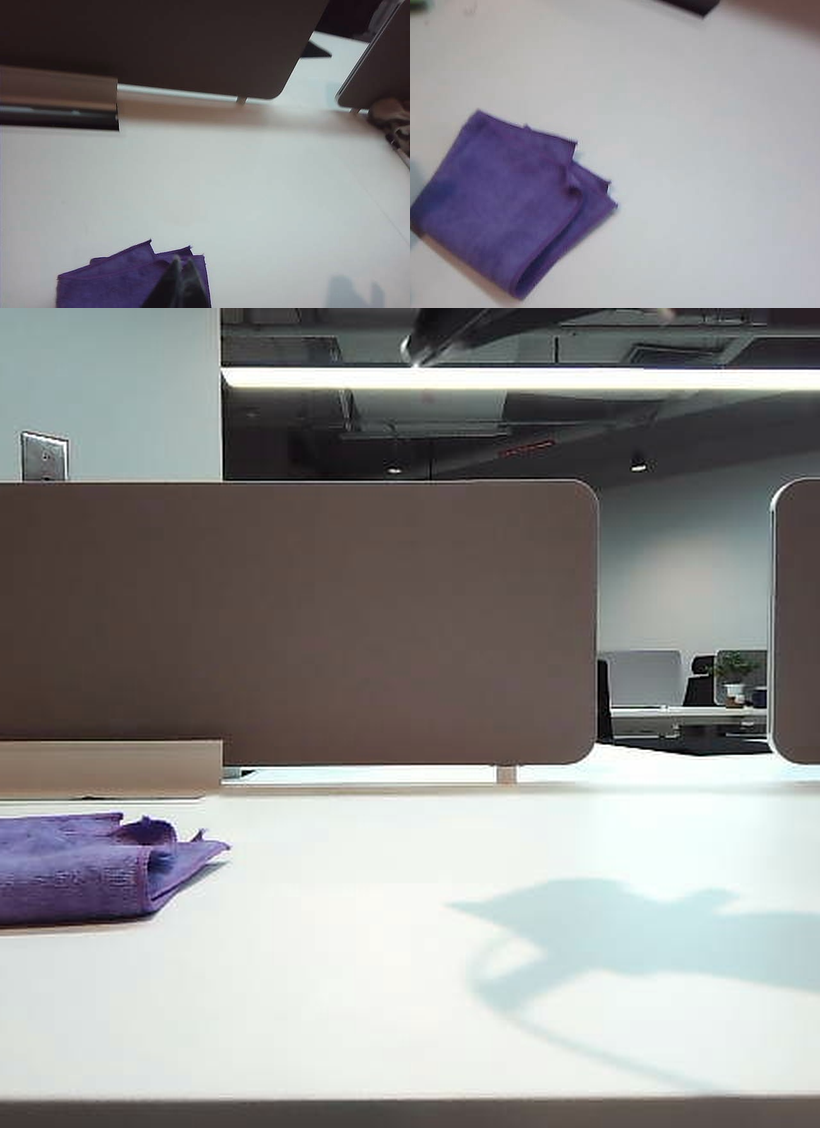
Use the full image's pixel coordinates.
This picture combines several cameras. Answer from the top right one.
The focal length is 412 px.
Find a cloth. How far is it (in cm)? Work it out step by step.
Pixel: (510, 201)
Opposite edges: (446, 156), (579, 243)
Span in pixels = √((579 − 446)² + (243 − 156)²) = 159 px
True span ≈ 16.8 cm
Depth = focal length × true span ÷ span in pixels = 412 × 16.8 ÷ 159 = 43.5 cm
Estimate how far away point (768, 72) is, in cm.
46.0
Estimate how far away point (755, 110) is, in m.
0.44
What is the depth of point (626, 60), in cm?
51.5
